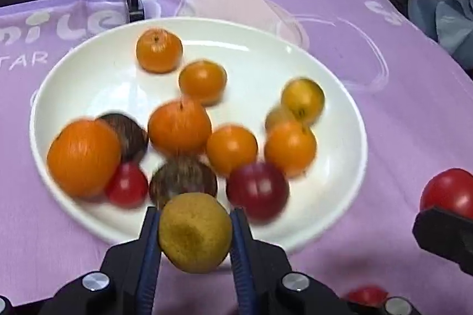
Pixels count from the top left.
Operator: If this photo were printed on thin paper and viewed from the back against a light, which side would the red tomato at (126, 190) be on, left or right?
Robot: right
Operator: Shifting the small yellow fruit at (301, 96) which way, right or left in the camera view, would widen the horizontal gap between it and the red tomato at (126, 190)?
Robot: right
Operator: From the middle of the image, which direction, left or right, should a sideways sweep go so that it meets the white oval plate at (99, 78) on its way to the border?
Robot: left
